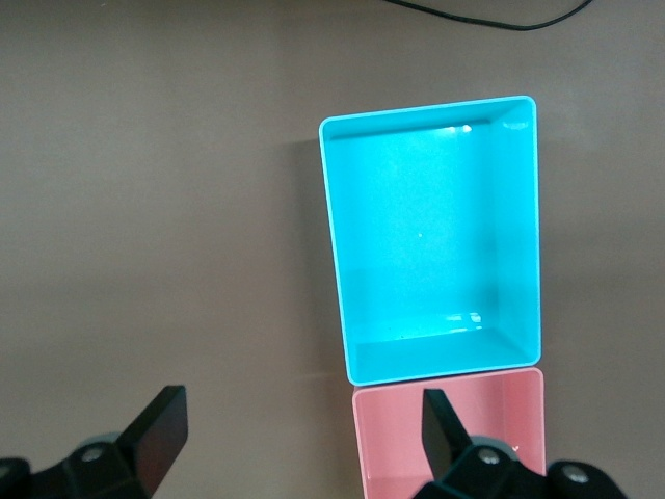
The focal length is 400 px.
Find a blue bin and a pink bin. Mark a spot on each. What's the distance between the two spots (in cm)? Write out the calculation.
Blue bin: at (432, 184), depth ≈ 54.9 cm
Pink bin: at (497, 404), depth ≈ 60.6 cm
Gap in the image plane ≈ 34.3 cm
Depth gap = 60.6 - 54.9 = 5.7 cm
Distance = √(gap in the image plane² + depth gap²) = √(34.3² + 5.7²) = 34.8 cm
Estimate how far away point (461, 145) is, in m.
0.540
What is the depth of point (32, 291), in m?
0.564
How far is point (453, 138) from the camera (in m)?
0.538
